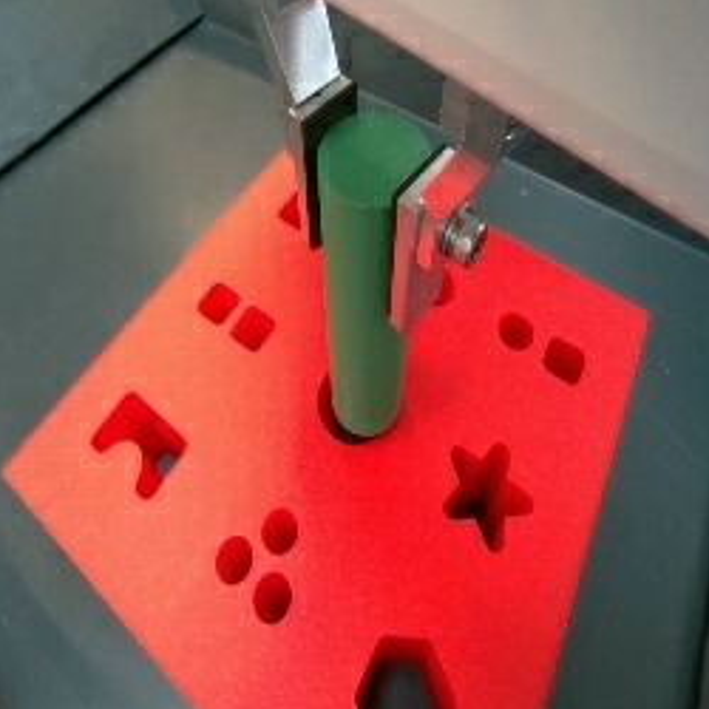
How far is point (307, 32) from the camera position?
119mm

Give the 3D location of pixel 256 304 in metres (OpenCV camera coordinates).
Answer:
(-0.053, -0.020, 0.236)

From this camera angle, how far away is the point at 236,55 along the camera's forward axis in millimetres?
449

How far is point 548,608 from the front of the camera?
0.170 m

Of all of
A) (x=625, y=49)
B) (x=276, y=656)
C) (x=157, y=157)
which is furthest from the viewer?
(x=157, y=157)

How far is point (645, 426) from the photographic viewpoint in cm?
25.9

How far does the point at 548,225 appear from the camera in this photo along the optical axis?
332mm

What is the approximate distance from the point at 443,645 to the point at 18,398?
27.5 cm

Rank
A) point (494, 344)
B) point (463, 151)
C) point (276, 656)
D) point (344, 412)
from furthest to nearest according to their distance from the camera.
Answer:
point (494, 344) > point (344, 412) > point (276, 656) > point (463, 151)

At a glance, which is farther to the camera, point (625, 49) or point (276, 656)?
point (276, 656)

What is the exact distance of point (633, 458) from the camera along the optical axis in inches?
9.86

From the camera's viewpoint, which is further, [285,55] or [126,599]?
[126,599]

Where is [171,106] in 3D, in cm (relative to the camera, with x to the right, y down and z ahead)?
(-17.2, -17.6, 41.0)

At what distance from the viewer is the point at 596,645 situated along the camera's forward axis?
0.210m

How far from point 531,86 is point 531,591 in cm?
14.9

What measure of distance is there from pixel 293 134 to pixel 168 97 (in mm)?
358

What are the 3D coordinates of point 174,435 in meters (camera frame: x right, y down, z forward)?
(-0.087, 0.029, 0.211)

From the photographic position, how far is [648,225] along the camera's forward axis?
1.077 ft

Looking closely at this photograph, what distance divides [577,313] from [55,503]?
0.259m

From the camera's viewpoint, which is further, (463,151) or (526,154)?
(526,154)

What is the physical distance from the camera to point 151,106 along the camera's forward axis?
410mm

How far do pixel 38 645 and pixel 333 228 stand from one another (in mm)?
216

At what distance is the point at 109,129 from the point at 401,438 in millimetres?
363
